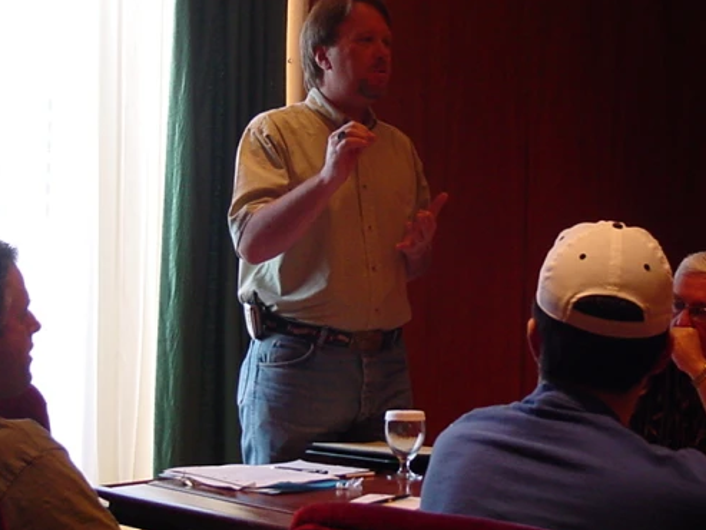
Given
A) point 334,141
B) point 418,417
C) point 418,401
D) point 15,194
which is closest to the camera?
point 418,417

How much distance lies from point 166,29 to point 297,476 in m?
2.01

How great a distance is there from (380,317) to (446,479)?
5.34ft

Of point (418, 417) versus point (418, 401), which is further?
point (418, 401)

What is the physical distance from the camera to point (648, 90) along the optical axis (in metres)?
5.66

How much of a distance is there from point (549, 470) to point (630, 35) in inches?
172

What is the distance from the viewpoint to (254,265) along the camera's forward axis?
3.24 metres

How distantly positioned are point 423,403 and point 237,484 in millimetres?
2322

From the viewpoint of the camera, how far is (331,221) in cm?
327

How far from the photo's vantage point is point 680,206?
19.1 feet

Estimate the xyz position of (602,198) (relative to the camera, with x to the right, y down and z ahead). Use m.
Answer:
(1.01, -0.27, 5.45)

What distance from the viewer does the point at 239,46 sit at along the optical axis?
163 inches

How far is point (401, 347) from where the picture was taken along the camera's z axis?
3.31m

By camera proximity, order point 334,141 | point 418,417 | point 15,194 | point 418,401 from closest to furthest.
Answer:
point 418,417 < point 334,141 < point 15,194 < point 418,401

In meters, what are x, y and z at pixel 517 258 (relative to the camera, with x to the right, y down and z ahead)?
(0.62, -0.02, 5.03)

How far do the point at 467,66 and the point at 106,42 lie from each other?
56.1 inches

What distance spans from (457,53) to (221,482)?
8.92ft

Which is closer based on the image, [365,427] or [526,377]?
[365,427]

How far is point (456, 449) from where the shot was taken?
1.62 meters

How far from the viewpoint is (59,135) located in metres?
3.96

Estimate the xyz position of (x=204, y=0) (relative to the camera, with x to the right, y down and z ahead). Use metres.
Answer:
(-0.45, -0.80, 4.08)

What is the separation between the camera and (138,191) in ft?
13.5

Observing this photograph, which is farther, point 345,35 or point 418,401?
point 418,401
